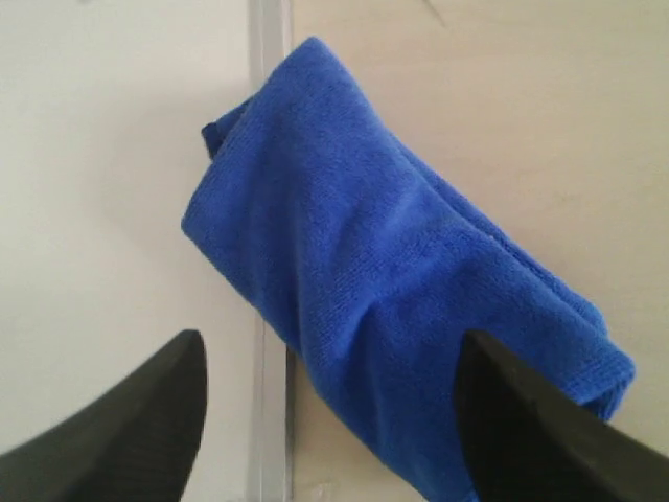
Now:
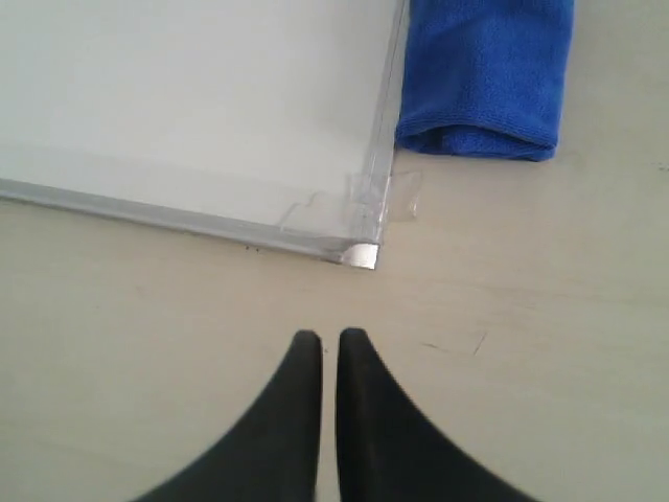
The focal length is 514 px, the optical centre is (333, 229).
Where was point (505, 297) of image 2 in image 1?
out of view
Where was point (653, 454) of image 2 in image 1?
out of view
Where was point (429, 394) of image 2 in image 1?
out of view
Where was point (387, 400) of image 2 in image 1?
on the gripper
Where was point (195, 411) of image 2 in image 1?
out of view
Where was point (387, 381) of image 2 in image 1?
on the gripper
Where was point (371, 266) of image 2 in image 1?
out of view
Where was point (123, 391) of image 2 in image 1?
out of view
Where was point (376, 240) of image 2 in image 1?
out of view
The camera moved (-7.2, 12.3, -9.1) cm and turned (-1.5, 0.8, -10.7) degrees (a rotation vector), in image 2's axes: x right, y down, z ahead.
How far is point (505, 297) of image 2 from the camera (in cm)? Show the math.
In image 1: out of view, so can't triangulate
Estimated depth ≈ 27.7 cm
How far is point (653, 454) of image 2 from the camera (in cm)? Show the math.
In image 1: out of view, so can't triangulate
Estimated depth ≈ 25.1 cm
